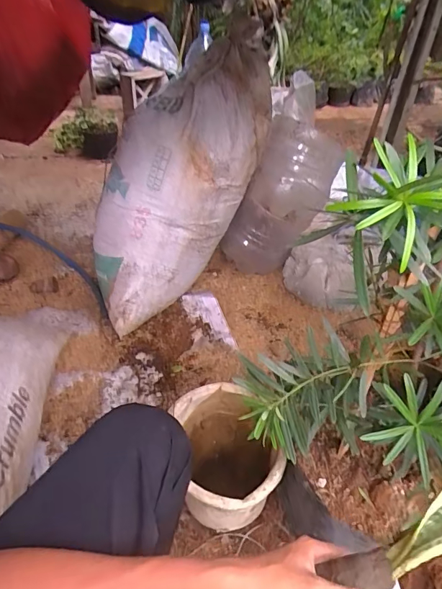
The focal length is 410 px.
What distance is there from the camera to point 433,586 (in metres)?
0.564

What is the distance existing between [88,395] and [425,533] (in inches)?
29.32

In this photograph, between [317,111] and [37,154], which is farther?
[317,111]

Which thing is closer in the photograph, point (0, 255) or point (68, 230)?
point (0, 255)

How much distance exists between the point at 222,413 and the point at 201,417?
43 mm

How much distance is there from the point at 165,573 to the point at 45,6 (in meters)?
1.224

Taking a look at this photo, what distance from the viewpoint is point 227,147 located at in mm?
934

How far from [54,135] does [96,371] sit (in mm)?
1270

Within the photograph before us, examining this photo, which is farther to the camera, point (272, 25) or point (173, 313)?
point (272, 25)

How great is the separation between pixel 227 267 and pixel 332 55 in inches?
71.90

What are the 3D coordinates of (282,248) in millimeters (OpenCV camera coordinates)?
(188, -140, 1254)

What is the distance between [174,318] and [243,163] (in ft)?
1.498

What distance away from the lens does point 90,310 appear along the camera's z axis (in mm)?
1166

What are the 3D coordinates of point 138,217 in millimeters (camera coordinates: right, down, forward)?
(-203, -190, 1009)

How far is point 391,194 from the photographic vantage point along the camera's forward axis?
0.292 meters

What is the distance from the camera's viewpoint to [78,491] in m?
0.427

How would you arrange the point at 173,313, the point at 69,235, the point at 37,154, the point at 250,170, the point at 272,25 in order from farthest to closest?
the point at 272,25, the point at 37,154, the point at 69,235, the point at 173,313, the point at 250,170

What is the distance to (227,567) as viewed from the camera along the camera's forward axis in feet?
1.192

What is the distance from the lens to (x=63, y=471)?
0.431 metres

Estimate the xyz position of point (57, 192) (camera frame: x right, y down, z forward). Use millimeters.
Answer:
(-589, -367, 1475)

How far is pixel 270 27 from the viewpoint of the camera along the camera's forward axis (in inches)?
88.73

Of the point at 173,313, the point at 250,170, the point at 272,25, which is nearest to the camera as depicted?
the point at 250,170

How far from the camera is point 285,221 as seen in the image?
1.181m
